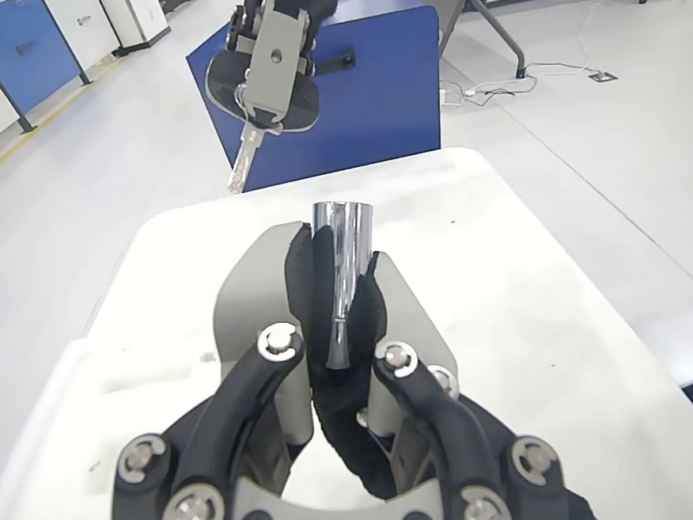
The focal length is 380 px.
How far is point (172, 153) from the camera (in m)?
2.455
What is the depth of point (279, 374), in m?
0.080
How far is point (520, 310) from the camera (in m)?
0.387
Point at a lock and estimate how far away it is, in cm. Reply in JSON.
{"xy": [342, 243], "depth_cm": 11.5}
